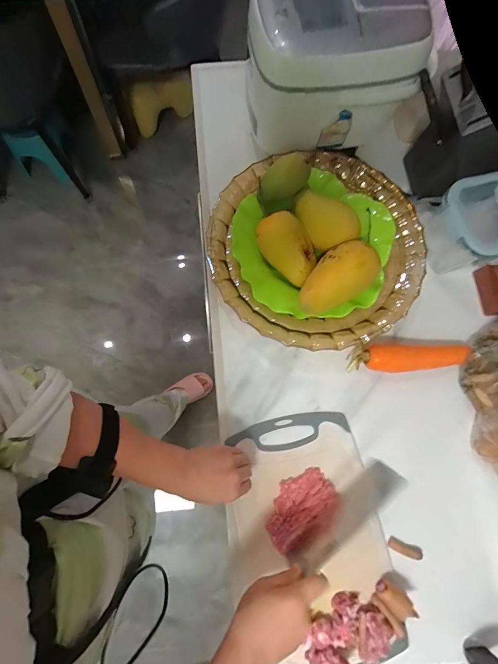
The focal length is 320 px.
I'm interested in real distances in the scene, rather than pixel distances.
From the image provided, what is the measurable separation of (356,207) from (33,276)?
1.604m

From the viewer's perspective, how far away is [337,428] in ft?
1.730

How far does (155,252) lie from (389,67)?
4.121ft

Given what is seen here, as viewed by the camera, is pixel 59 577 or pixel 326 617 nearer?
pixel 59 577

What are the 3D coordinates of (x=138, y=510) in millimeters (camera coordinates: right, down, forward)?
(-261, 415, 713)

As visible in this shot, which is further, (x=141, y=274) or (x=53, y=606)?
(x=141, y=274)

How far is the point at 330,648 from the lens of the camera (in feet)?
1.446

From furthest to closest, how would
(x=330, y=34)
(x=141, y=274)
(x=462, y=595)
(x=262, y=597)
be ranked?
(x=141, y=274) → (x=462, y=595) → (x=330, y=34) → (x=262, y=597)

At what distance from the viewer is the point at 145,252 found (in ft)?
5.126

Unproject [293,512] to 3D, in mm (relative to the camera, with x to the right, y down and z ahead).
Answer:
(62, 269, 477)

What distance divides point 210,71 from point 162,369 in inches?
41.71

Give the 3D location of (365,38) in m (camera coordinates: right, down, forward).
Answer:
(0.156, -0.405, 0.470)

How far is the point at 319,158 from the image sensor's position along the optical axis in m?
0.610

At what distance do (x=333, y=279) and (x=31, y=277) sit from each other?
162.8 cm

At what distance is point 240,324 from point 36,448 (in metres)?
0.356

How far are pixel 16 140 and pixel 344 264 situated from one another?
1.466m

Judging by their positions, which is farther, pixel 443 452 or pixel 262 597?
pixel 443 452

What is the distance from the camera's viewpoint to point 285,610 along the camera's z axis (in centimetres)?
33.1

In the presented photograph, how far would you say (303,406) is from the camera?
53.5 centimetres

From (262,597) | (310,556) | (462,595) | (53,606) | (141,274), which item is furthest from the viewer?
(141,274)

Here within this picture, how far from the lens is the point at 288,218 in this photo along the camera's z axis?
496 mm

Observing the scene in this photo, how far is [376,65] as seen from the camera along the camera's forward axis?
1.612 ft

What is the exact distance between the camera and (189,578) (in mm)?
1283
